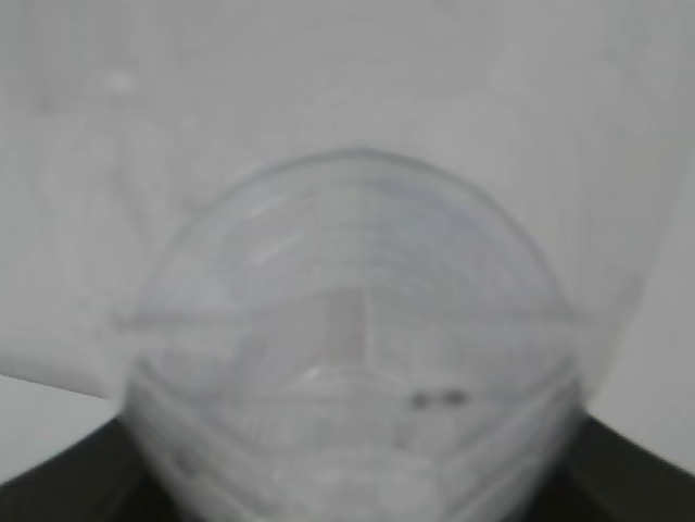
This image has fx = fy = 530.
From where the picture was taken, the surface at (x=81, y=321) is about forty-two centimetres away.
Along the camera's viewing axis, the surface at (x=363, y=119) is thirty-three centimetres out.
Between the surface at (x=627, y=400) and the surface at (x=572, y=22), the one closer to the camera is the surface at (x=572, y=22).
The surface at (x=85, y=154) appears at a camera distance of thirty-six centimetres.
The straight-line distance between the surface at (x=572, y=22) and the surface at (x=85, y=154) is thirty-one centimetres.
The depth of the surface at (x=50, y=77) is thirty-four centimetres.
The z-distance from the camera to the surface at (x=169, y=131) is thirty-four centimetres.
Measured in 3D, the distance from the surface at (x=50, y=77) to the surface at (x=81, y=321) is nineteen centimetres.
